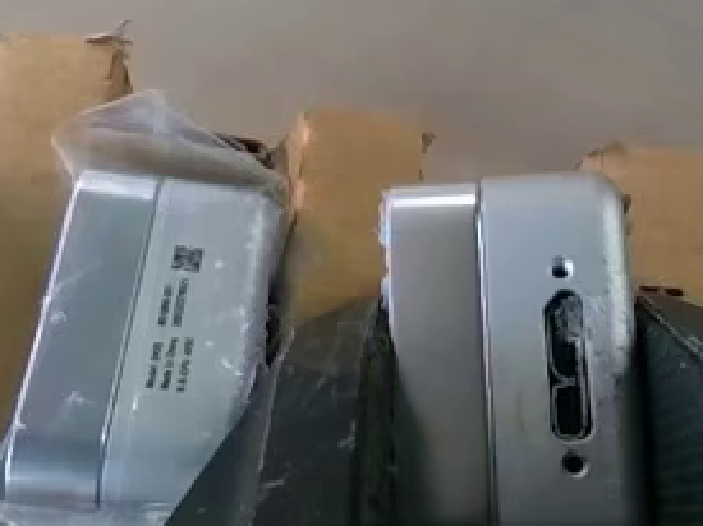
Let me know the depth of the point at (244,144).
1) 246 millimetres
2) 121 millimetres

2) 121 millimetres

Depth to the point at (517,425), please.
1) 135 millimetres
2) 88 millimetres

2) 88 millimetres

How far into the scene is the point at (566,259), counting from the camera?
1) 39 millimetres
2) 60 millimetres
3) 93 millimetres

3) 93 millimetres

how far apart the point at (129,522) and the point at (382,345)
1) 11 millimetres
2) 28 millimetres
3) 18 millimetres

2) 28 millimetres

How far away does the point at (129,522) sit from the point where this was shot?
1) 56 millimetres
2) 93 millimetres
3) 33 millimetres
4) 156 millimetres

2) 93 millimetres

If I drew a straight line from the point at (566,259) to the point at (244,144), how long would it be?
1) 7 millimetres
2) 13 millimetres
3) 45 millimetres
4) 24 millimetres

3) 45 millimetres

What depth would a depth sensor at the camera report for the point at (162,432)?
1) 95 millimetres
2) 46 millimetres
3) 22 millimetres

1) 95 millimetres

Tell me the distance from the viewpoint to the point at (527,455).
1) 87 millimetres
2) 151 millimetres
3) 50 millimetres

1) 87 millimetres

